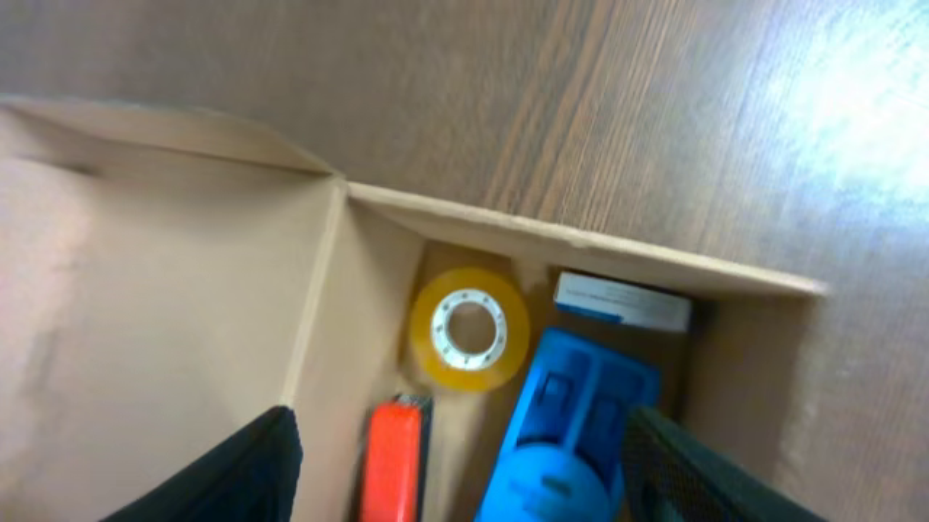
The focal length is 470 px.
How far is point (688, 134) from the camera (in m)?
0.221
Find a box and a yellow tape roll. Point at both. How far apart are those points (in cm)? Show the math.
Box: pixel (214, 270), depth ≈ 16.0 cm
Yellow tape roll: pixel (462, 370), depth ≈ 21.6 cm
Offset across the image ≈ 9.7 cm
Depth offset = 21.6 - 16.0 = 5.6 cm
Total distance = √(offset across the image² + depth offset²) = √(9.7² + 5.6²) = 11.2 cm
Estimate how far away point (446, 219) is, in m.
0.143
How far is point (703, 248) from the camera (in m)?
0.217
